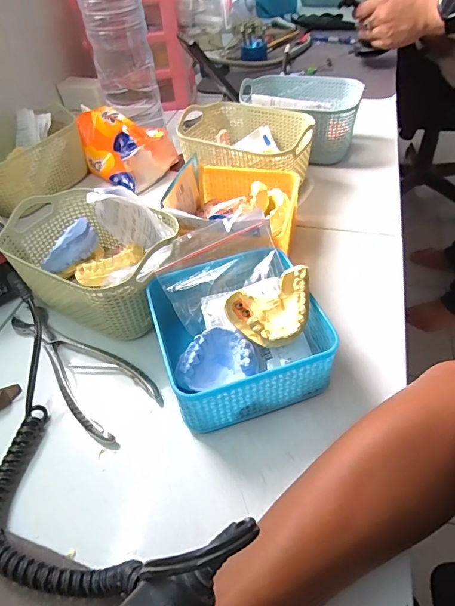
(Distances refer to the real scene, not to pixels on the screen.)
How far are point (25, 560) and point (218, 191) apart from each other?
1.353ft

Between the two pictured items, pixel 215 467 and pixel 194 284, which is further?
pixel 194 284

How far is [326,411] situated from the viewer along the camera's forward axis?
1.089 feet

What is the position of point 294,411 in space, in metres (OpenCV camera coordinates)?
(0.056, 0.090, 0.334)

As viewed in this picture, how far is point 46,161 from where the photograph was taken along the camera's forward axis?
0.56 m

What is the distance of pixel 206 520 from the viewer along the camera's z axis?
28.5 centimetres

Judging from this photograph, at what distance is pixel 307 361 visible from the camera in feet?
0.98

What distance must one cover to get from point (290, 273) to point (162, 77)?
1.899 ft

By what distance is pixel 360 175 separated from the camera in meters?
0.57

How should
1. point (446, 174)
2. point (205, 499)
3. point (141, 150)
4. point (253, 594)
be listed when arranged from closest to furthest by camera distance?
point (253, 594)
point (205, 499)
point (141, 150)
point (446, 174)

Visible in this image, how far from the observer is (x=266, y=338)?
314 millimetres

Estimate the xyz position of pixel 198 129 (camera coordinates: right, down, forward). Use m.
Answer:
(-0.041, -0.245, 0.568)

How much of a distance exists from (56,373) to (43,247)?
0.15 m

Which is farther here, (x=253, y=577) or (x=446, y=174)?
(x=446, y=174)

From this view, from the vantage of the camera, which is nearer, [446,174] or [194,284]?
[194,284]

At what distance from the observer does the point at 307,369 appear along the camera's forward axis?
303mm

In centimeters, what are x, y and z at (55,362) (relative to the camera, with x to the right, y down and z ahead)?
(-16.1, 5.6, 37.8)

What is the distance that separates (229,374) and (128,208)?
0.20 metres

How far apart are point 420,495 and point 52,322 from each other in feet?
1.19

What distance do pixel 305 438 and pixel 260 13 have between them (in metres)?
1.25

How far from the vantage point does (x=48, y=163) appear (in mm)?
564

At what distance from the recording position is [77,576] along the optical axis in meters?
0.25

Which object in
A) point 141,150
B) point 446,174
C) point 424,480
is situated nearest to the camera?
point 424,480
